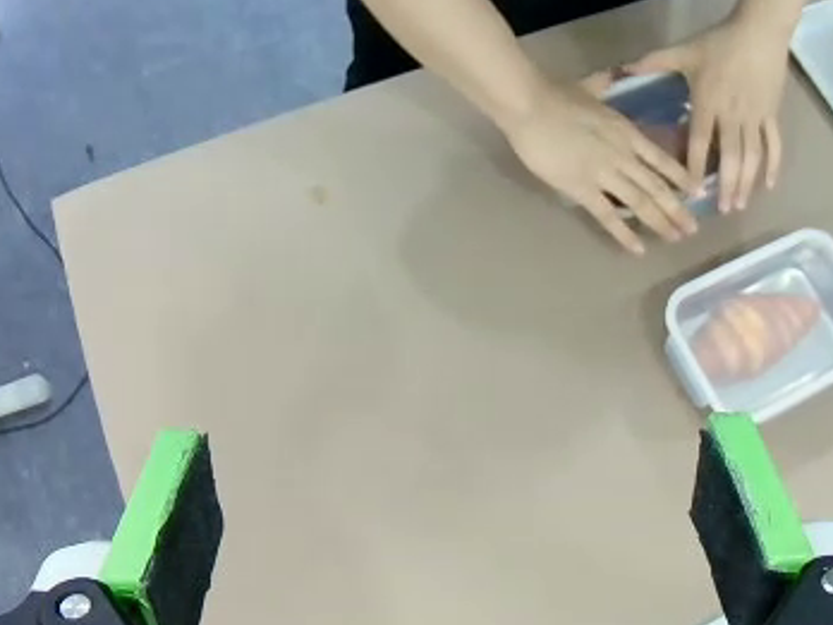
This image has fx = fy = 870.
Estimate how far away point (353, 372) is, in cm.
74.0
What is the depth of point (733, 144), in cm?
76.6
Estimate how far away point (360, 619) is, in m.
0.647
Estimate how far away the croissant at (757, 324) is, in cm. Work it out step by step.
True span ≈ 7.1 cm
Edge pixels: (757, 295), (757, 374)
Span in the image = 374 - 295 = 79 px
Distance = focal length · true span / span in the image = 870 · 7.1 / 79 = 78.2 cm
